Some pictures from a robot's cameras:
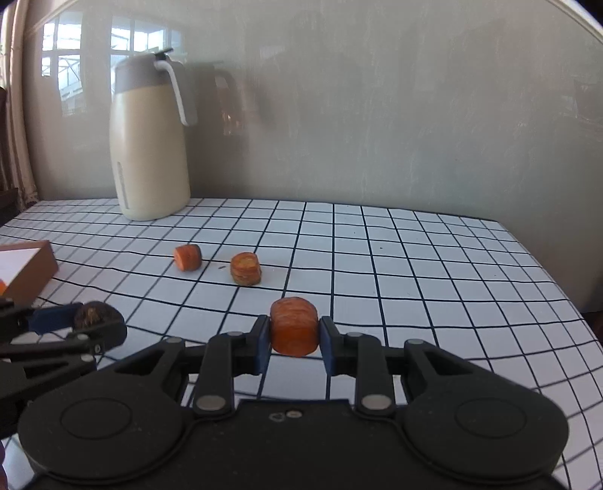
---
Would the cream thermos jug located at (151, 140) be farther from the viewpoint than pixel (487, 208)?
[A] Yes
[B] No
B
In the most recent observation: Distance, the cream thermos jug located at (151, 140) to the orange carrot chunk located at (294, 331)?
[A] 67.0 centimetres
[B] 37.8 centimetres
B
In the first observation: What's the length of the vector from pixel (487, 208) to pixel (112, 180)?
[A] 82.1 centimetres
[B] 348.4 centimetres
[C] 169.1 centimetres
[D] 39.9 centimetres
A
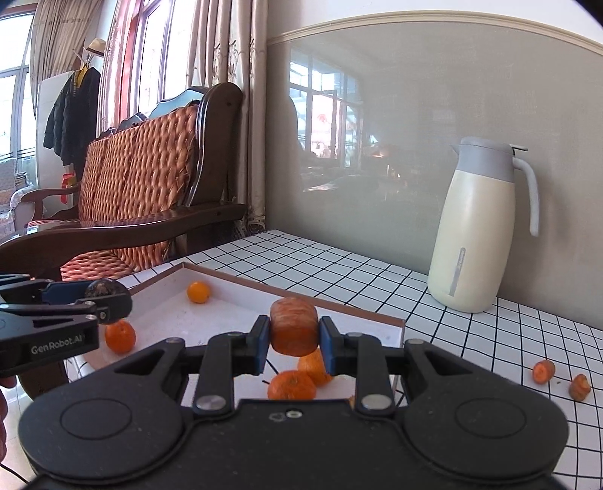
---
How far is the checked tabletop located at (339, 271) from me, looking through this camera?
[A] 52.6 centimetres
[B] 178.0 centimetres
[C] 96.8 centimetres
A
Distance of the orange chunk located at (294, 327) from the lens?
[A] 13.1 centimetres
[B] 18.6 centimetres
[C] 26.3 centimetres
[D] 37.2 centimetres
A
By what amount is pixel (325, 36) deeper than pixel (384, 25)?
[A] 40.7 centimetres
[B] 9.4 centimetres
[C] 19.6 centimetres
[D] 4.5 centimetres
B
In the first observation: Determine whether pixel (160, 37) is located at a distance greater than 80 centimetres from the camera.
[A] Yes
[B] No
B
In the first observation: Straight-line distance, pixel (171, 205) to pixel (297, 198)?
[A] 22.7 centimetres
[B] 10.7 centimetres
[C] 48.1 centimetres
A
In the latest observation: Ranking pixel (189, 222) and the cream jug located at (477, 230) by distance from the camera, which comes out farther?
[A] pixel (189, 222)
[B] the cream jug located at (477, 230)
A
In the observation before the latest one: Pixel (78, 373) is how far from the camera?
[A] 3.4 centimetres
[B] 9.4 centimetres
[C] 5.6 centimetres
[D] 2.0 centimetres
B
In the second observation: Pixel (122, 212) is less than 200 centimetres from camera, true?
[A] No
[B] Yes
B
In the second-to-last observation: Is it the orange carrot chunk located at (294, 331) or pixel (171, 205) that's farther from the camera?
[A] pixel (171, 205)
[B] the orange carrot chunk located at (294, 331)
A
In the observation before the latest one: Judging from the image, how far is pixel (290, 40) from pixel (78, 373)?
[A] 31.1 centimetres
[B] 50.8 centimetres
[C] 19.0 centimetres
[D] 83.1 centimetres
B
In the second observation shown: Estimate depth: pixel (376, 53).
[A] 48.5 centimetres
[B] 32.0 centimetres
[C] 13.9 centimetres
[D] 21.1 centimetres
A
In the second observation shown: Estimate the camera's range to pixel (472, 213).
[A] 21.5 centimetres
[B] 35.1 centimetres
B
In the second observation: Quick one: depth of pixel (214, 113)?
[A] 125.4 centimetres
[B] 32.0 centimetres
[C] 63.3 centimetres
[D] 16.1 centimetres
C
